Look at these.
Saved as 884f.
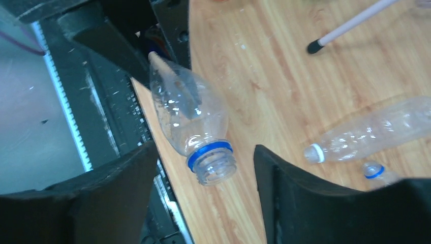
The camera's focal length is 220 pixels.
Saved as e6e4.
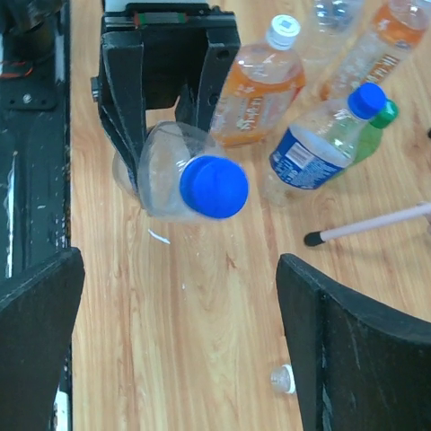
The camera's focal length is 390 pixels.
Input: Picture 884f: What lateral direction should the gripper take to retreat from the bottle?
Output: left
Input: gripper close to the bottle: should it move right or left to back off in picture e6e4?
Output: left
